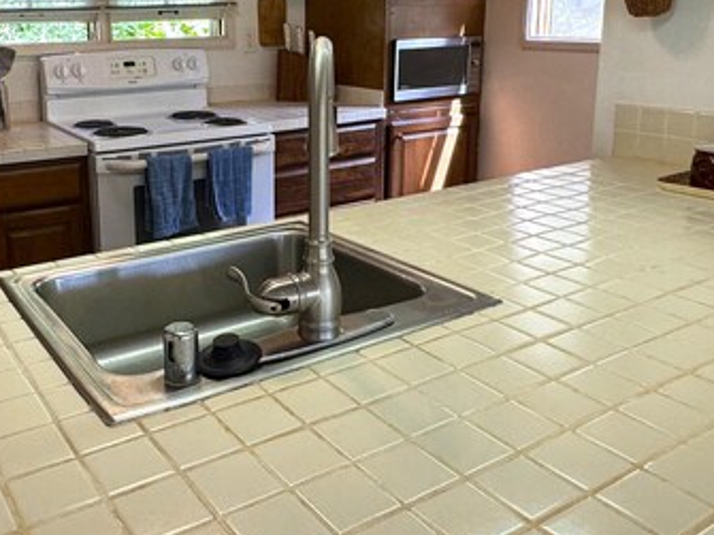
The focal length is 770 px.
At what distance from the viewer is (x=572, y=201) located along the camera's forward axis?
1.86 meters

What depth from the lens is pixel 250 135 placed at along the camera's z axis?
9.94ft

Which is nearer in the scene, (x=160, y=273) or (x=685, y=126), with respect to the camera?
(x=160, y=273)

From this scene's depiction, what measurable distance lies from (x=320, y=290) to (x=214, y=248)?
42 cm

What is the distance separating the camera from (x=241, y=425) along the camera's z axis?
84cm

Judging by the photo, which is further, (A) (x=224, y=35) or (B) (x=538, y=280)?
(A) (x=224, y=35)

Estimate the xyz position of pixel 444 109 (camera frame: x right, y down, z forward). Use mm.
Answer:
(423, -789, 3892)

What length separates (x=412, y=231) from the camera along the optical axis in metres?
1.60

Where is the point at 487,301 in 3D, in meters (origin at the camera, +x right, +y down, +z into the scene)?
(0.19, 0.05, 1.21)

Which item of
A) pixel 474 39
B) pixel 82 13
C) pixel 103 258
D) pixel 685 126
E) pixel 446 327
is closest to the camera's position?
pixel 446 327

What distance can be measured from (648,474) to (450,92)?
3272 mm

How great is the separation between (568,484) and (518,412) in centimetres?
13

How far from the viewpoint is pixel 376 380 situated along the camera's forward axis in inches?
37.9

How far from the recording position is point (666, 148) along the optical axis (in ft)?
7.54

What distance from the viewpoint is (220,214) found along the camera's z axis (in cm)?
294

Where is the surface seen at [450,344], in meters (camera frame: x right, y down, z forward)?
(0.12, 0.10, 1.07)

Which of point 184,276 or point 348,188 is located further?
point 348,188

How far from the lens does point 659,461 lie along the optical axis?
823mm

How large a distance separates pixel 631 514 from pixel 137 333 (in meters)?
0.93

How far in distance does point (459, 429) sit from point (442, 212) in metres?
0.94

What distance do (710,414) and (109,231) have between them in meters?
2.25

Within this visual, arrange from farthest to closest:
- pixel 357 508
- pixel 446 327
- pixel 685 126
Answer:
pixel 685 126, pixel 446 327, pixel 357 508

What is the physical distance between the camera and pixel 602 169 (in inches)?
86.8
